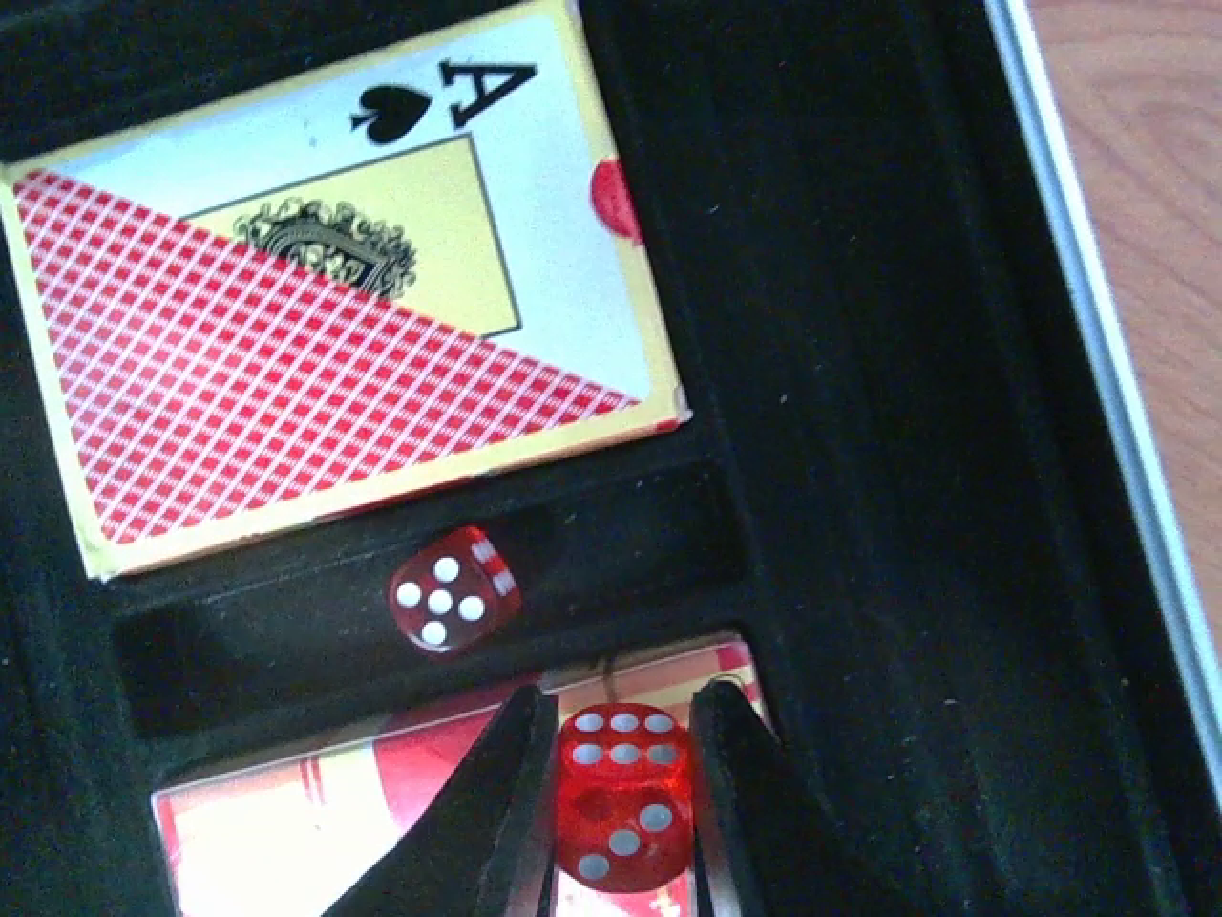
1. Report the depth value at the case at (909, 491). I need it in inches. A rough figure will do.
~5 in
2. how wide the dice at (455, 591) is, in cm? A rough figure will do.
~2 cm
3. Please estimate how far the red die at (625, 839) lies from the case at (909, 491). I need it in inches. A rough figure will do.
~3 in
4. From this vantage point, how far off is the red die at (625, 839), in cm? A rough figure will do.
~8 cm
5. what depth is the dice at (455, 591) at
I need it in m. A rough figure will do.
~0.12 m
